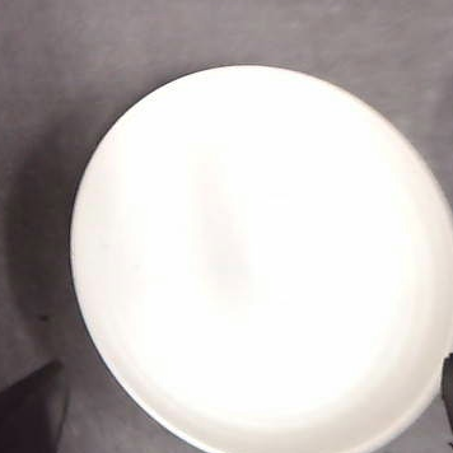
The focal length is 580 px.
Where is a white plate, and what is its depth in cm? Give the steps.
Location: (266, 266)
Edge pixels: (118, 118), (416, 416)
Apparent size = √((416 - 118)² + (416 - 118)²) = 421 px
Actual size ≈ 20.2 cm
Depth = focal length × actual size / apparent size = 580 × 20.2 / 421 = 27.8 cm
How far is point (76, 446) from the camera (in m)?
0.26
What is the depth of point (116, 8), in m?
0.33
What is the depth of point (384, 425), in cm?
27.4
